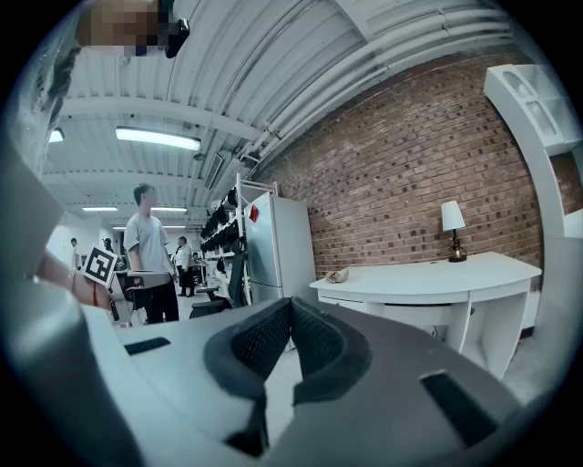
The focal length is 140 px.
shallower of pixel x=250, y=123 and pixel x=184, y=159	pixel x=250, y=123
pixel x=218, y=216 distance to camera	6.8 feet
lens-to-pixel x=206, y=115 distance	4.2 feet
